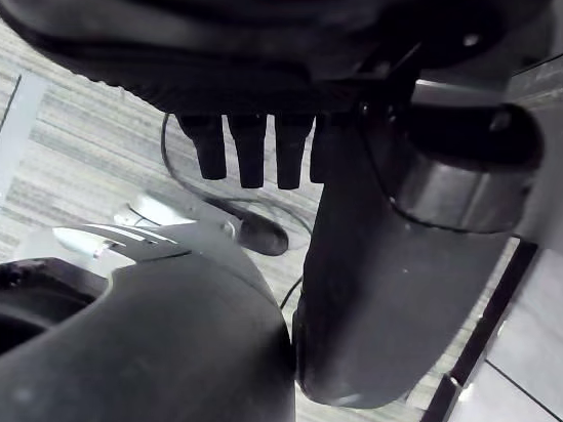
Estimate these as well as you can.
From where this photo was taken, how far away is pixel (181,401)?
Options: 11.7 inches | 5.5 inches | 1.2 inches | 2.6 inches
2.6 inches
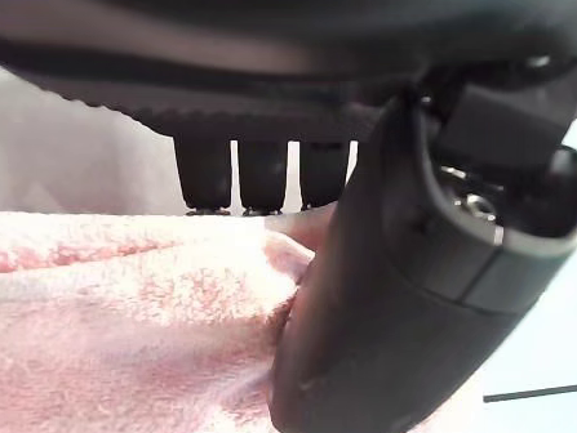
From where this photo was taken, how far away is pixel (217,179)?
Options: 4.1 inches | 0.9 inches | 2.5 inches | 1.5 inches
4.1 inches
